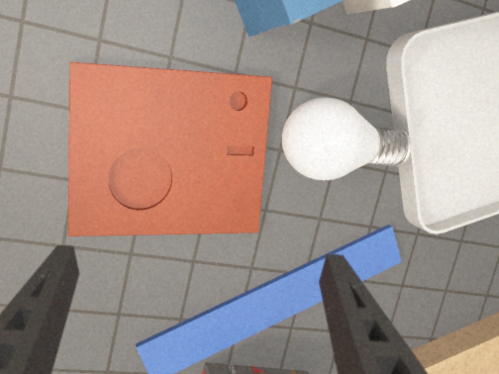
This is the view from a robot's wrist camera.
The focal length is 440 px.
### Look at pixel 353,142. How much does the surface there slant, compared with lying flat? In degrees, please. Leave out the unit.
13

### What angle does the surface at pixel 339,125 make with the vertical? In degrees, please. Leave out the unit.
63

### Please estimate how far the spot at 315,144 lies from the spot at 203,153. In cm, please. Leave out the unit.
7

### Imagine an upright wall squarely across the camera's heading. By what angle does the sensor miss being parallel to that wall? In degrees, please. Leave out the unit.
66

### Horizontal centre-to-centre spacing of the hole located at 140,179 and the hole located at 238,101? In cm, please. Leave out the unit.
8

